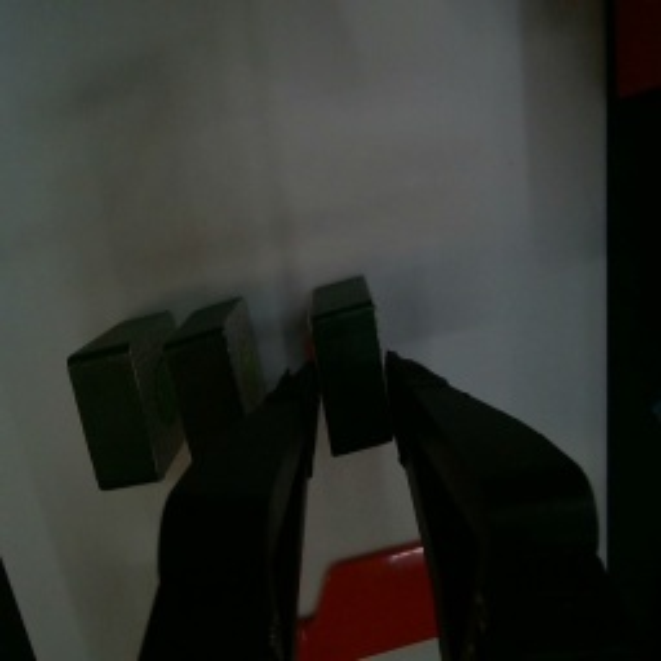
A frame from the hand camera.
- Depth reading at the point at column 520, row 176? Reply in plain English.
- The camera is 158 mm from the point at column 520, row 176.
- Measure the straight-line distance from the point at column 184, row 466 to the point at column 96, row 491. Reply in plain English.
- They're about 43 mm apart.
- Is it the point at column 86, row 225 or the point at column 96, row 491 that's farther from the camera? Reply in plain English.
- The point at column 96, row 491 is the farther one.
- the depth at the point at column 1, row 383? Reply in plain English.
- It's about 170 mm away.
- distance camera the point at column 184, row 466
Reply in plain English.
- Estimated at 179 mm.
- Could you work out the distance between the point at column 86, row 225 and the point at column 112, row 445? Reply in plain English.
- My estimate is 67 mm.
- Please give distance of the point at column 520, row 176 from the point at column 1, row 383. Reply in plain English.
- roughly 224 mm
